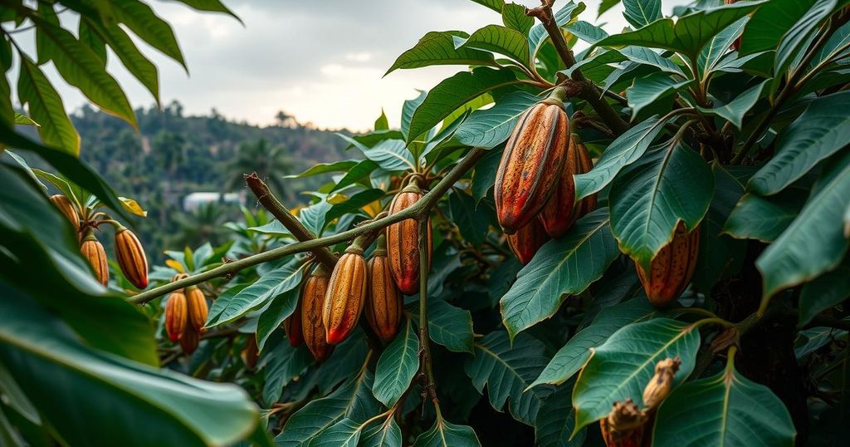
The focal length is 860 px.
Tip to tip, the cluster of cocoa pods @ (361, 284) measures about 0.29 m.
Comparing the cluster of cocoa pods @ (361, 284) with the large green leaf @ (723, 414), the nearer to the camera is the large green leaf.
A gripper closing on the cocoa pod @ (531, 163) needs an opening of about 0.08 m.
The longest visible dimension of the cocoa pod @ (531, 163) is 0.21 m.
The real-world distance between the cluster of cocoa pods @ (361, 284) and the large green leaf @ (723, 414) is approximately 0.58 m.
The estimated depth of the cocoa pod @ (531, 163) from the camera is 1.16 m.
